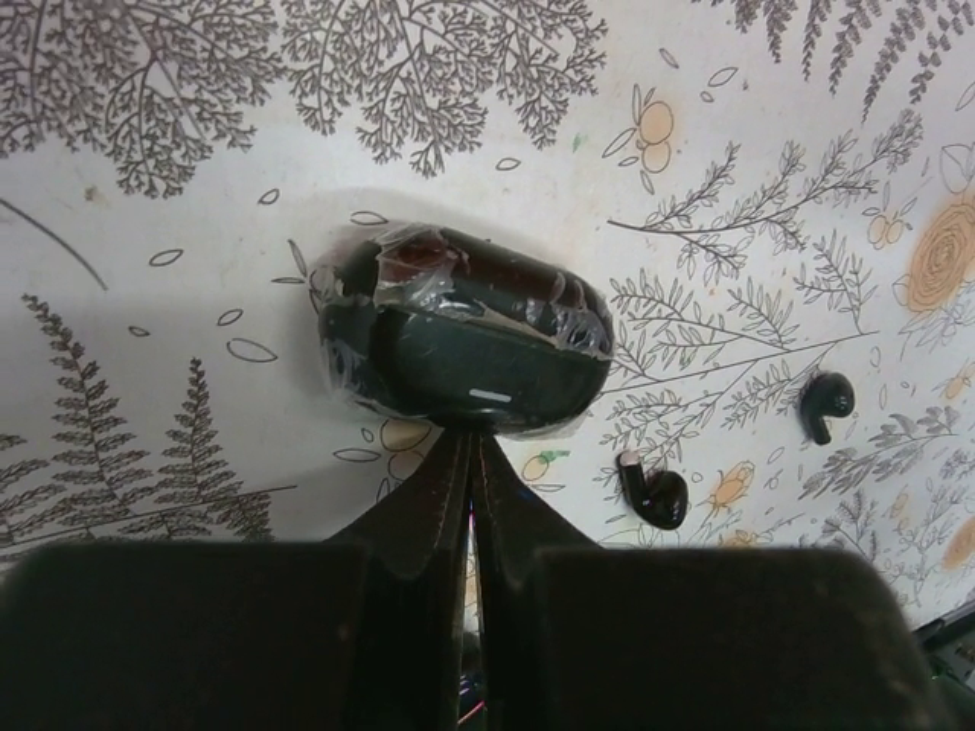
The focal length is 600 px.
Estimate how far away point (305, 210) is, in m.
0.12
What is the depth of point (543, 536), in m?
0.08
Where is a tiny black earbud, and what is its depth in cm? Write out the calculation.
Pixel: (827, 396)
Edge pixels: (806, 429), (844, 378)
Apparent size = √((844 − 806)² + (429 − 378)²) = 64 px
Physical size ≈ 2.3 cm
Distance = focal length × physical size ÷ apparent size = 600 × 2.3 ÷ 64 = 21.6 cm
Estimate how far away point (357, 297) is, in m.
0.10
